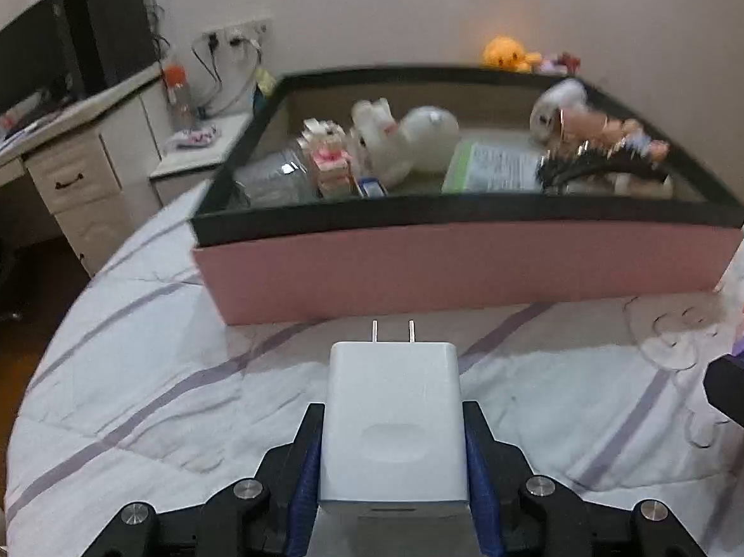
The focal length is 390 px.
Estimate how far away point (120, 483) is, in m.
0.112
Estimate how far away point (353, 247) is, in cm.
14.3
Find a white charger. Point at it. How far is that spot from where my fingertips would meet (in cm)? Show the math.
Where the fingertips would meet: pixel (388, 415), depth ≈ 13.1 cm
White charger: pixel (392, 446), depth ≈ 9.4 cm
Ahead = object depth - fingertip depth = 9.4 - 13.1 = -3.7 cm
Right of the fingertips ≈ 0.1 cm
Down from the fingertips ≈ -0.1 cm
Total distance = √(ahead² + right² + down²) = √((-3.7)² + 0.1² + (-0.1)²) = 3.7 cm
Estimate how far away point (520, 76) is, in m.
0.288
